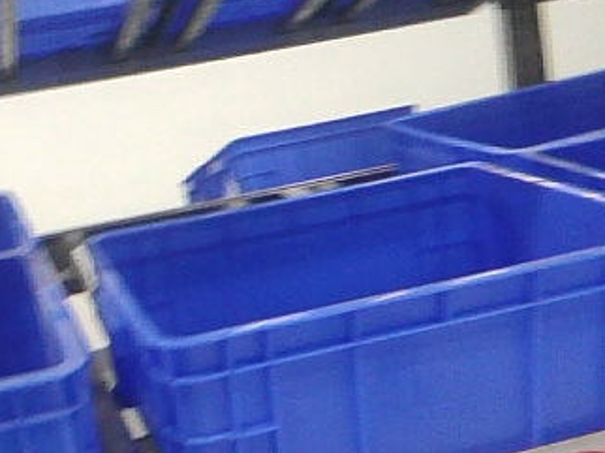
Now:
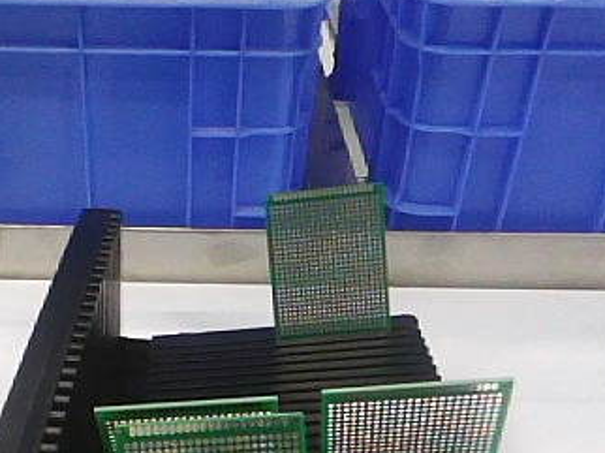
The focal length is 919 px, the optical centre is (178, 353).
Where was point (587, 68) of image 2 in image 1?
[310, 365]
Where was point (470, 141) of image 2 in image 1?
[237, 443]
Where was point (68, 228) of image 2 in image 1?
out of view
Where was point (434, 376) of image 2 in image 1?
out of view
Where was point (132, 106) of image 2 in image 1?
out of view
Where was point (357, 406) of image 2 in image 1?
out of view
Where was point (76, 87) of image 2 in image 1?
out of view
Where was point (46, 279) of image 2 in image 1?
out of view
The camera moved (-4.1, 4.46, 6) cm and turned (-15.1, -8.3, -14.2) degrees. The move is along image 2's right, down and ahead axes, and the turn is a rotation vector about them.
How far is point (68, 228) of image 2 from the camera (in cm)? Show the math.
Match in image 1: out of view, so can't triangulate
Depth by eye ≈ 60.1 cm
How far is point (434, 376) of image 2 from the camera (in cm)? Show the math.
Match in image 1: out of view, so can't triangulate
Depth by eye ≈ 43.6 cm
